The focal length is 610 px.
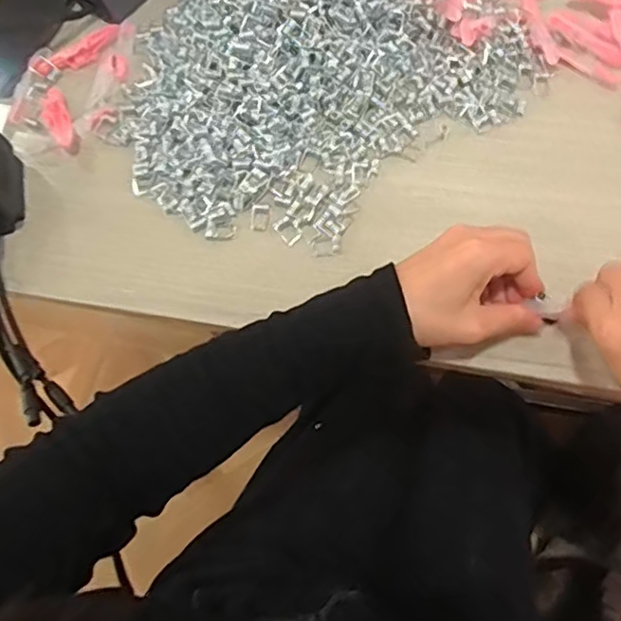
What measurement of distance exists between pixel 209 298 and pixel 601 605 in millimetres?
542

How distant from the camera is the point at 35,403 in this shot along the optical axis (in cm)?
46.1

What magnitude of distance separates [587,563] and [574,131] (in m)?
0.492

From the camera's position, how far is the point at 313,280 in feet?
1.503

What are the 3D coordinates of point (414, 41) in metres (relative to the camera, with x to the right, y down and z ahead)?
(0.090, -0.233, 0.509)

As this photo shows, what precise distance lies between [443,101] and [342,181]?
112 mm

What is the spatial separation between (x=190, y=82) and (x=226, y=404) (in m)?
0.289

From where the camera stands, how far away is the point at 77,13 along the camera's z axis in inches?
22.86

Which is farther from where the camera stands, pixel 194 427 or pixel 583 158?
pixel 583 158

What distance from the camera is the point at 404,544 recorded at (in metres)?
0.570

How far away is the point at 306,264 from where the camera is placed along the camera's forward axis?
462 mm

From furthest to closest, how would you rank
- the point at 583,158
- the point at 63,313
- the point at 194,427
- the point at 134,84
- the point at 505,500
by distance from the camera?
1. the point at 63,313
2. the point at 505,500
3. the point at 134,84
4. the point at 583,158
5. the point at 194,427

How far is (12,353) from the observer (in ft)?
1.501

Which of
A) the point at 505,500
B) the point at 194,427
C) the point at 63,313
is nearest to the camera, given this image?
the point at 194,427

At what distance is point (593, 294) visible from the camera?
358 millimetres

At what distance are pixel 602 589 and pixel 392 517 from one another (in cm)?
27.4

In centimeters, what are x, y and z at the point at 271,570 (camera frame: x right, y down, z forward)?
(-3.0, 21.3, 53.1)

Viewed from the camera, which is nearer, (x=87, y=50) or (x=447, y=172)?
(x=447, y=172)

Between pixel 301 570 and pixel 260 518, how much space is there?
0.254 feet

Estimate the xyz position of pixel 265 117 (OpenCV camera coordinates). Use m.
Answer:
(-0.035, -0.157, 0.492)

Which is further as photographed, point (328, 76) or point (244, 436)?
point (328, 76)

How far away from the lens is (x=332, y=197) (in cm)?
47.3

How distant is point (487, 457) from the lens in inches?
25.21
